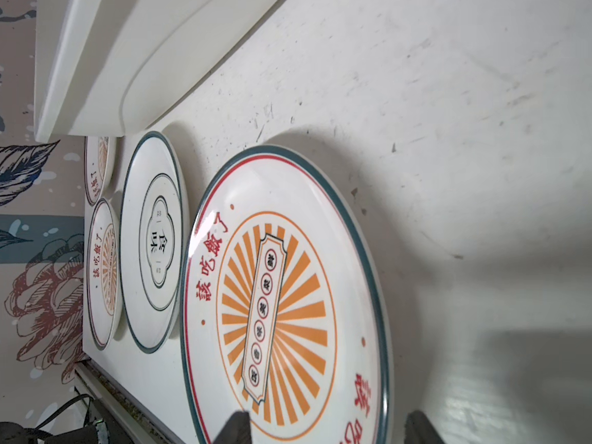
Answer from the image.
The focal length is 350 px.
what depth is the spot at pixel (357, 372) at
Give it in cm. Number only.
13.5
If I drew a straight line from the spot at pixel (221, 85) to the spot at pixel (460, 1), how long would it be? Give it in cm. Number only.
17.6
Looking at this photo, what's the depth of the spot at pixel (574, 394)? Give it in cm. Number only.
8.4
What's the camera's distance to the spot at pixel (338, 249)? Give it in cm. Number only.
14.6
